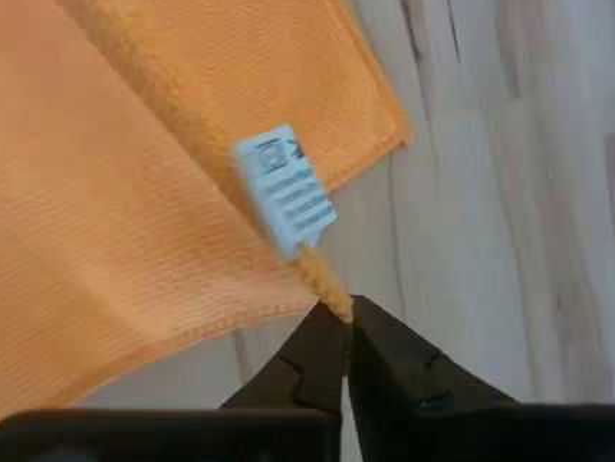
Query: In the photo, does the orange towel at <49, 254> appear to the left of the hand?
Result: yes
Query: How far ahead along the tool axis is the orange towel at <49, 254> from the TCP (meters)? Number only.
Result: 0.038
